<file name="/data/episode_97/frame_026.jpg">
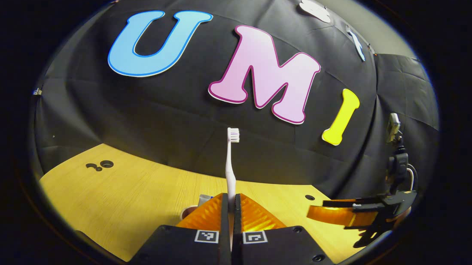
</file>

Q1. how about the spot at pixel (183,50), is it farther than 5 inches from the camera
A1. yes

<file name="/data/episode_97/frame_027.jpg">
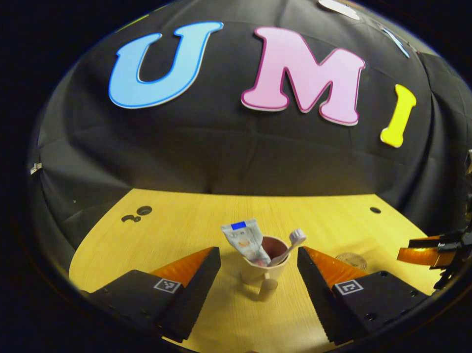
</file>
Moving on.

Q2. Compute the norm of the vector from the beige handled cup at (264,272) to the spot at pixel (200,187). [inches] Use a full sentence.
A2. The beige handled cup at (264,272) and the spot at pixel (200,187) are 14.3 inches apart.

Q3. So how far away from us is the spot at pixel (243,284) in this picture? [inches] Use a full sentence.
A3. The depth of the spot at pixel (243,284) is 8.5 inches.

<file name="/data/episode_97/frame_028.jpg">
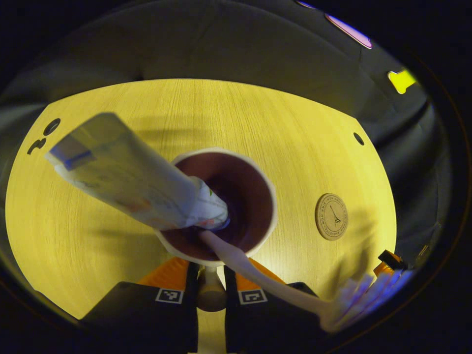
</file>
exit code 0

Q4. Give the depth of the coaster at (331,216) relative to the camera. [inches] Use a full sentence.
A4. From the lens, the coaster at (331,216) is about 8.7 inches away.

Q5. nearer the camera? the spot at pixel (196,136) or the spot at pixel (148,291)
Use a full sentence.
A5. Between the spot at pixel (196,136) and the spot at pixel (148,291), the one more in the foreground is the spot at pixel (148,291).

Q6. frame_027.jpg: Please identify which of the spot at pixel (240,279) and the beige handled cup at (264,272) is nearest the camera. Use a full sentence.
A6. In the comparison between the spot at pixel (240,279) and the beige handled cup at (264,272), the closer to the camera is the beige handled cup at (264,272).

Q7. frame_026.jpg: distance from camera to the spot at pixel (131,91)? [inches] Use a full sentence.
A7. The spot at pixel (131,91) sits 12.1 inches from the camera.

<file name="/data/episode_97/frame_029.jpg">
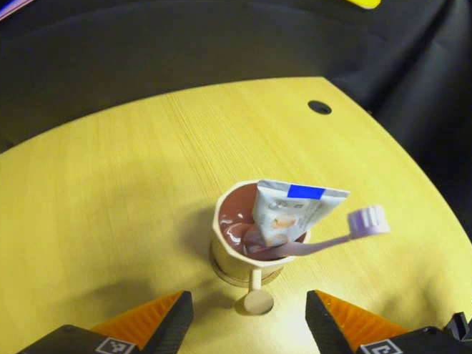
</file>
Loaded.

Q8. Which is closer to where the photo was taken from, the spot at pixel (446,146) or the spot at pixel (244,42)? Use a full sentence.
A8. Of the spot at pixel (446,146) and the spot at pixel (244,42), nearest the camera position is the spot at pixel (244,42).

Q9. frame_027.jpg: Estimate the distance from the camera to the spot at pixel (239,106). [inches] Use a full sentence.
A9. The photo places the spot at pixel (239,106) at a depth of 13.4 inches.

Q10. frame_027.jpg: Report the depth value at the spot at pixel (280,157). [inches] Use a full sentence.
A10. In camera coordinates, the spot at pixel (280,157) has a depth of 16.8 inches.

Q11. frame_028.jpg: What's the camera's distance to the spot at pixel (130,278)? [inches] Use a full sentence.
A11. Measured from the camera, the spot at pixel (130,278) is 4.4 inches away.

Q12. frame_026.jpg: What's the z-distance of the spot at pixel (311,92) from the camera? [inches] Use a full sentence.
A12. The spot at pixel (311,92) sits 16.6 inches from the camera.

